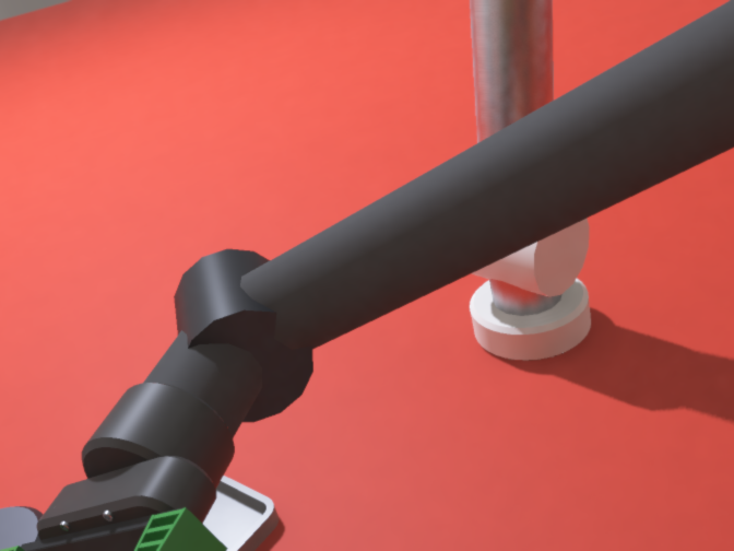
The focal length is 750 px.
Check: the point at (549, 93) nearer than 40 inches to camera?
(A) No
(B) Yes
Answer:
(B) Yes
I want the depth gap: how far behind the point at (209, 460) is the point at (407, 125)?
(A) 69 inches
(B) 98 inches
(C) 34 inches
(D) 49 inches
Answer:
(C) 34 inches
How far away from the viewer does the point at (211, 444) sit?
(A) 13 inches
(B) 28 inches
Answer:
(A) 13 inches
